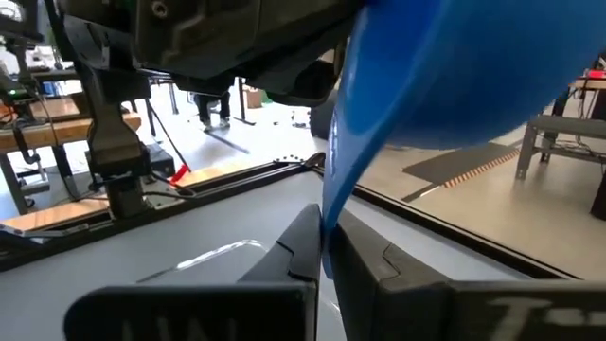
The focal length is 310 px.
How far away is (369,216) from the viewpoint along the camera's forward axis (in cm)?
57.4

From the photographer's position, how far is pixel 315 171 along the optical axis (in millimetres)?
800

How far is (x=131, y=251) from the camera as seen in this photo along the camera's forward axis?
50.5cm

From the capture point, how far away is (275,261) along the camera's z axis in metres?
0.068

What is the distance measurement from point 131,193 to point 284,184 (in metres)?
0.326

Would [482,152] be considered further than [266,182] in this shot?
Yes

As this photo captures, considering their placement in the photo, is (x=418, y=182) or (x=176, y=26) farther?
(x=418, y=182)

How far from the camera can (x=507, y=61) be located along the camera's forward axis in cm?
6.2

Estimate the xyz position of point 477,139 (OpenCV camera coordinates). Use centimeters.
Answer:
(4.4, -0.8, 7.8)

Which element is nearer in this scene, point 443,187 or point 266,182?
point 266,182

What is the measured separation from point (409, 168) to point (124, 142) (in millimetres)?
3097

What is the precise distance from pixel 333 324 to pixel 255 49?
0.329 metres

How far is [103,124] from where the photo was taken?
1.510 feet

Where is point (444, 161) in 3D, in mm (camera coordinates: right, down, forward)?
(1556, -108, 3374)

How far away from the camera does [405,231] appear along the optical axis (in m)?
0.520

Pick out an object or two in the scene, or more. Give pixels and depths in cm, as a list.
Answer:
- bowl [445, 65]: 6.2 cm
- narrow flat handle [328, 227]: 9.0 cm

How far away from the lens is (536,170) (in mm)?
3035

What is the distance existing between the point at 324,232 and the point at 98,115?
1.589 feet
